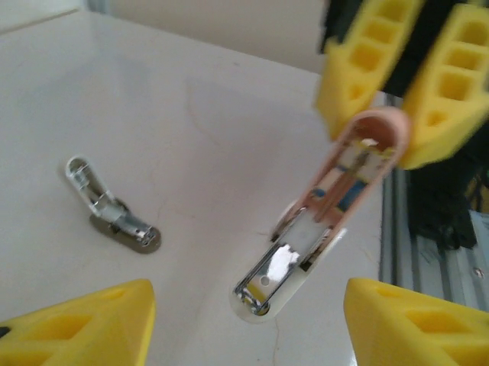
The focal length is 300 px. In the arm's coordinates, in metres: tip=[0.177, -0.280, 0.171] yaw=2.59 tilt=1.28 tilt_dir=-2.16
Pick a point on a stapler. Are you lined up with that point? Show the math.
Stapler: pixel (320, 221)
Going straight down, the gripper lands: below the image
Offset right in the image ≈ 0.034 m
Offset up in the image ≈ 0.043 m
Image right, in the arm's axes = (cos(yaw), sin(yaw)) = (cos(2.59), sin(2.59)) = (-0.852, 0.524)
Image up, in the arm's axes = (-sin(yaw), cos(yaw)) = (-0.524, -0.852)
Move = offset right × image right + offset up × image up = 0.034 × (-0.852, 0.524) + 0.043 × (-0.524, -0.852) = (-0.052, -0.019) m
New position = tip + move = (0.177, -0.280) + (-0.052, -0.019) = (0.125, -0.299) m
Distance to move = √((-0.052)² + (-0.019)²) = 0.055 m
Lined up (within 0.02 m)? 0.055 ≥ 0.02, so no
